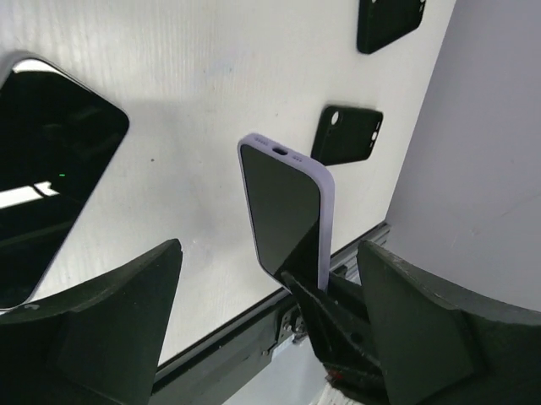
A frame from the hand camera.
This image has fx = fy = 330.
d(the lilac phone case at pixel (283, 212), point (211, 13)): 14.9 centimeters
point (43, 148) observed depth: 18.4 centimeters
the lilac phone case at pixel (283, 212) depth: 22.1 centimeters
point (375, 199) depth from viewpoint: 63.7 centimeters
